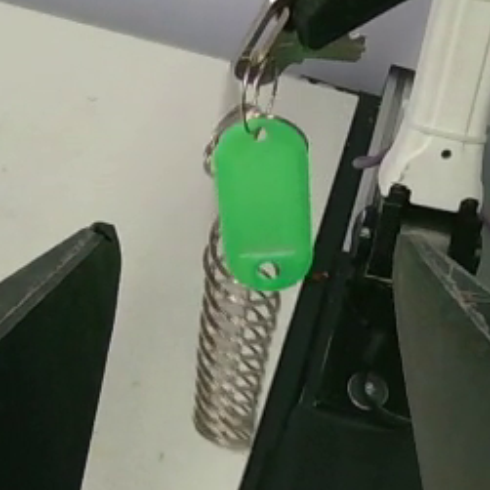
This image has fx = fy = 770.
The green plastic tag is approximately 0.020m in width.
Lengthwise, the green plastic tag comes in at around 0.039m.
